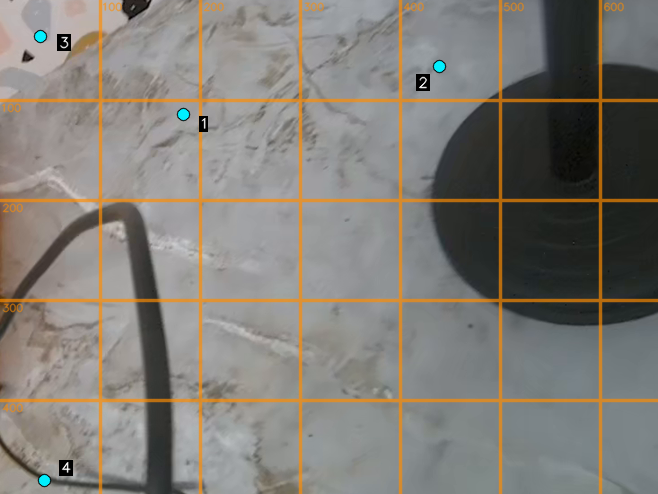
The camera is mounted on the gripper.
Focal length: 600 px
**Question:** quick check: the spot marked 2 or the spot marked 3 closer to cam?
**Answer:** The spot marked 2

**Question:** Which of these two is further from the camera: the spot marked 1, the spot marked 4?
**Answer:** The spot marked 1

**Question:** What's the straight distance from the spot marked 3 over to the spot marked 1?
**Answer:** Approximately 18.9 centimeters

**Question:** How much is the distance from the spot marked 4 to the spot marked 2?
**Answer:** Approximately 30.9 centimeters

